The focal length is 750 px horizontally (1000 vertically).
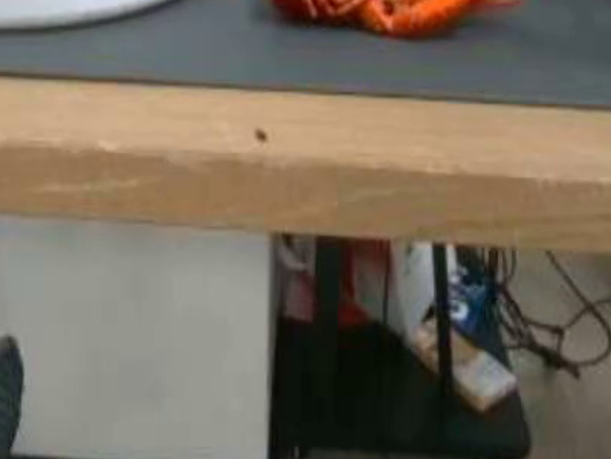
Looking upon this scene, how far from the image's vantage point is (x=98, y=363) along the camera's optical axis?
1.14 m

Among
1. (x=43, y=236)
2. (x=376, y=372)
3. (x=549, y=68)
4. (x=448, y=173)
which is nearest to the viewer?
(x=448, y=173)

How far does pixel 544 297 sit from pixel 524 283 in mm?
53

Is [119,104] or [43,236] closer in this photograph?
[119,104]

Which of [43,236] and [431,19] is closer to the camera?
[431,19]

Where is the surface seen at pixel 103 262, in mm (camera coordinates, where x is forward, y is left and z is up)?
(1079, 299, -36)

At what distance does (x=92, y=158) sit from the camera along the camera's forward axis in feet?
0.89

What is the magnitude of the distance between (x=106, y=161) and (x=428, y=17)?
15.9 centimetres

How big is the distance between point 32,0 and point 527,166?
8.73 inches

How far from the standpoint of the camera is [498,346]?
1420 mm

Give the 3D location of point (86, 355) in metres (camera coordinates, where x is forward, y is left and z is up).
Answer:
(1.138, 0.343, -0.147)

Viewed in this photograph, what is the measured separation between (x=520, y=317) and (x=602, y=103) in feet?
4.48

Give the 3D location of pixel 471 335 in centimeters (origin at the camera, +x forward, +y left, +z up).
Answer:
(141.9, -30.9, -15.0)

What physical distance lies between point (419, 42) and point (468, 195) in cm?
10.0

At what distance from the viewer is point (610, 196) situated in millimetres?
265

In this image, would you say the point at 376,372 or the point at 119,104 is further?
the point at 376,372

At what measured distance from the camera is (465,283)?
149.6cm

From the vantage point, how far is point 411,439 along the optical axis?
1243mm

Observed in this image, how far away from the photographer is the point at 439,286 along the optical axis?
1.30m

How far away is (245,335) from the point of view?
111.1 cm

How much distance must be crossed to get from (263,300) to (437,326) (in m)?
0.36

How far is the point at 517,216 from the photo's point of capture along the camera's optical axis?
0.886 ft

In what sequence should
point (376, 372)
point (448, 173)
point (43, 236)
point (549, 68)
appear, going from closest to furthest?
point (448, 173)
point (549, 68)
point (43, 236)
point (376, 372)
